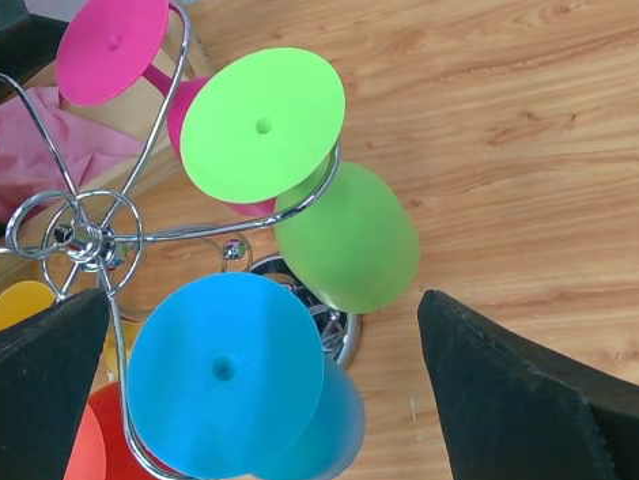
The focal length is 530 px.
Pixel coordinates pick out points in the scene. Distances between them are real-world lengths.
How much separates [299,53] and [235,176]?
0.201 feet

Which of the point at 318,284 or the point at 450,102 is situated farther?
the point at 450,102

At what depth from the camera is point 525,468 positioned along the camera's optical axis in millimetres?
90

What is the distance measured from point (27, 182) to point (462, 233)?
1.592 feet

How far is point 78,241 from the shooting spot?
0.761 feet

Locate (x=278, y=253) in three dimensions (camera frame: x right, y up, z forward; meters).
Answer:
(-0.044, -0.014, 0.558)

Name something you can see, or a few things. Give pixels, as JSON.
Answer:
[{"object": "blue glass", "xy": [220, 367]}, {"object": "wire rack", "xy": [82, 241]}]

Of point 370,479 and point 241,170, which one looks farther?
point 370,479

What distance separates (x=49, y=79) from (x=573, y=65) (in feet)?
2.111

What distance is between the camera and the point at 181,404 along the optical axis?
189mm

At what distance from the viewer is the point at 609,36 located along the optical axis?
54.1cm

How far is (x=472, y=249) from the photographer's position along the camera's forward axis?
1.706 feet

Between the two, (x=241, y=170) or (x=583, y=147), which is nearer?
(x=241, y=170)

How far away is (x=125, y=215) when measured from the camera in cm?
63.4

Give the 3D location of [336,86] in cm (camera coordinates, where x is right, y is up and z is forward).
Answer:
(0.7, 6.2, 21.4)

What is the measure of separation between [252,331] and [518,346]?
0.114 metres

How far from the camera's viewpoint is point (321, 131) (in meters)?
0.210

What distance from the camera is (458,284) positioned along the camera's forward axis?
1.686 feet
